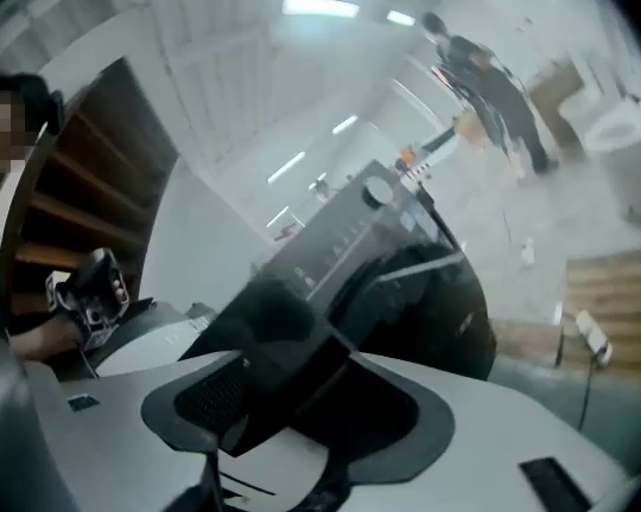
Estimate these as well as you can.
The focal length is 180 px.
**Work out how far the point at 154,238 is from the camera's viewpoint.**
It's 1.32 m away.

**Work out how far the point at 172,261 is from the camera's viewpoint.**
It's 1.38 m away.

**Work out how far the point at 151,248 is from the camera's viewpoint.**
It's 1.30 m away.

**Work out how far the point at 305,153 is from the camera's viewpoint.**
It's 4.21 m away.

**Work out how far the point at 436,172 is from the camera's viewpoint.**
It's 2.29 m away.

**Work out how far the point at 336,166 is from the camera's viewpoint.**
It's 5.63 m away.

